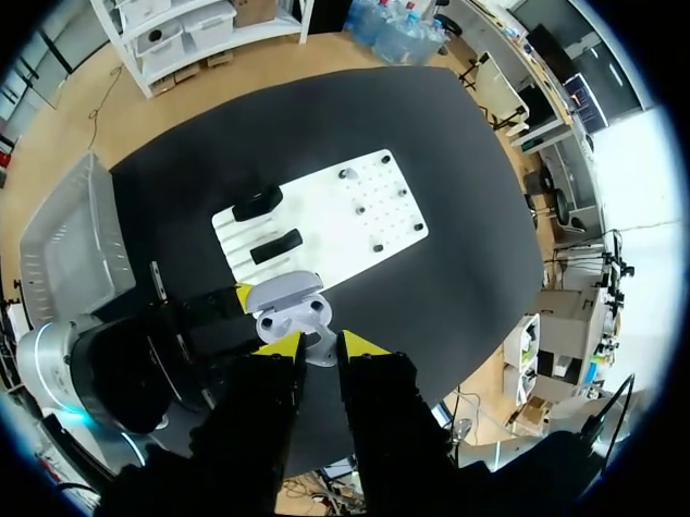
Input: Work out how far point 199,157 is from the camera's viewpoint. (in inches)
Output: 10.8
Input: I need to know: is point 206,274 over 4.4in from the camera? (Y/N)
Output: Y
Input: Assess if point 356,360 is at a larger distance from the camera than point 383,156. (Y/N)
Output: N
Input: Would you say point 221,217 or point 355,361 is farther from the camera?
Output: point 221,217
Input: please estimate depth for point 233,168
(in inches)
Output: 11.4
Input: Measure the straight-line distance from point 355,361 to point 221,217. (in inches)
Output: 10.9
